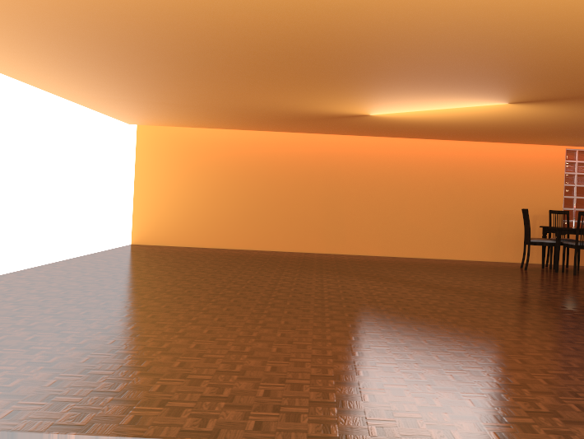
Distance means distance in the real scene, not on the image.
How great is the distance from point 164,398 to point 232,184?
26.4ft

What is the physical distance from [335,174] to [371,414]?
8.12 metres

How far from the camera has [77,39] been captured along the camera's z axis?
461 cm

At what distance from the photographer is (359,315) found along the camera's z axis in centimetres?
506

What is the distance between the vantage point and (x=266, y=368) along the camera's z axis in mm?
3369

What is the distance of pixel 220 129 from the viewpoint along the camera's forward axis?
35.3 ft

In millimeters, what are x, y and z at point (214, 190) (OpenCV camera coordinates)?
(-1138, -425, 10768)

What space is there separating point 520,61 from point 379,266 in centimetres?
476

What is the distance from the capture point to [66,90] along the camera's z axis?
23.2ft

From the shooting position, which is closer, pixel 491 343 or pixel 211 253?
pixel 491 343

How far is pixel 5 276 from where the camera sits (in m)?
6.38

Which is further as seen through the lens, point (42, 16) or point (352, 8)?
point (42, 16)

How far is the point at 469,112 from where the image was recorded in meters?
7.08

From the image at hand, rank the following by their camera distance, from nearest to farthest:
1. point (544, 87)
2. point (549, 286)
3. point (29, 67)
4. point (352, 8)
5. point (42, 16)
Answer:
1. point (352, 8)
2. point (42, 16)
3. point (544, 87)
4. point (29, 67)
5. point (549, 286)

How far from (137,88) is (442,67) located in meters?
3.04

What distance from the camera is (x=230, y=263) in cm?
844

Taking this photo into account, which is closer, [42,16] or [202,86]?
[42,16]

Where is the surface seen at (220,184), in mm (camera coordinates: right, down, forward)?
(-1042, -522, 10765)

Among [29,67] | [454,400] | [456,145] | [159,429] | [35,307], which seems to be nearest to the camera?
[159,429]

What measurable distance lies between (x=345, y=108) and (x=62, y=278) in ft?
10.2

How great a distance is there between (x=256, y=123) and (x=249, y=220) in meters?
1.97

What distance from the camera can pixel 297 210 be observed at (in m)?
10.7

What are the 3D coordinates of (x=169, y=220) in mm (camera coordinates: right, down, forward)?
(-1788, 9, 10806)
